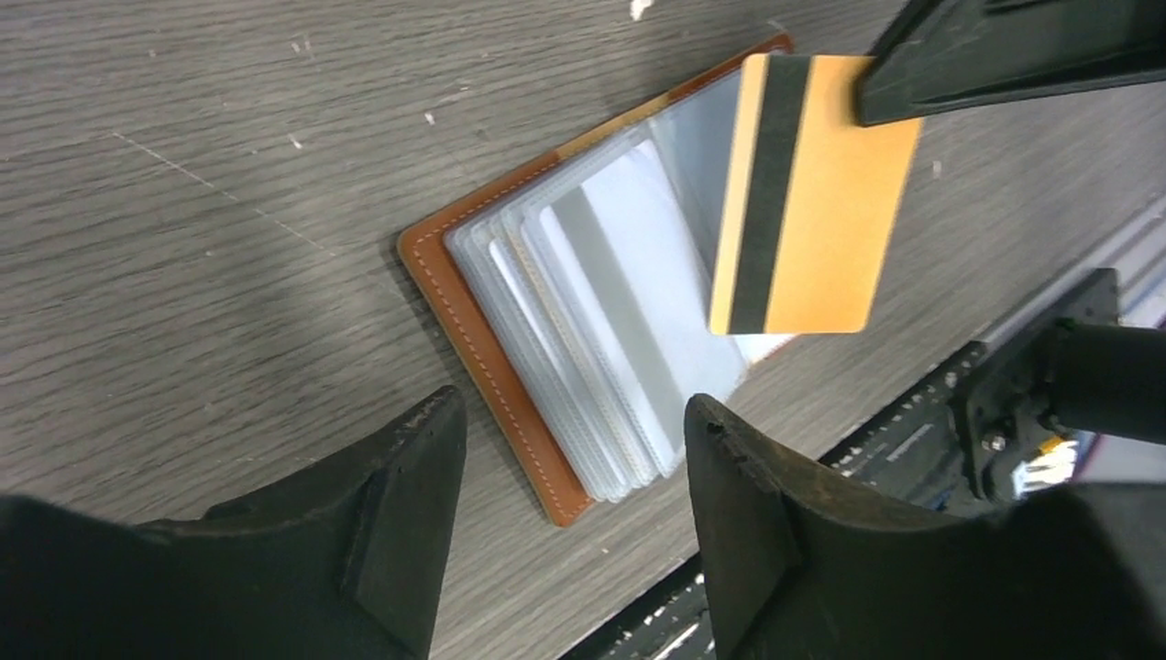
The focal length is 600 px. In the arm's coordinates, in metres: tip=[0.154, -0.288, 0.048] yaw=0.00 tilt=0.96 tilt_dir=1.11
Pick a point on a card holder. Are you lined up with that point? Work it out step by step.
Card holder: pixel (431, 261)
Where the gripper would land if lowered vertically: (534, 394)
Offset right in the picture ≈ -0.027 m
Offset up in the picture ≈ 0.036 m
Picture right, in the arm's axes = (cos(yaw), sin(yaw)) = (cos(0.00), sin(0.00)) = (1.000, 0.000)
Picture up, in the arm's axes = (-sin(yaw), cos(yaw)) = (0.000, 1.000)
Move = offset right × picture right + offset up × picture up = -0.027 × (1.000, 0.000) + 0.036 × (0.000, 1.000) = (-0.027, 0.036) m
Goal = tip + move = (0.154, -0.288) + (-0.027, 0.036) = (0.127, -0.252) m
Length of the move = √((-0.027)² + 0.036²) = 0.045 m
Lined up (within 0.02 m)? 0.045 ≥ 0.02, so no
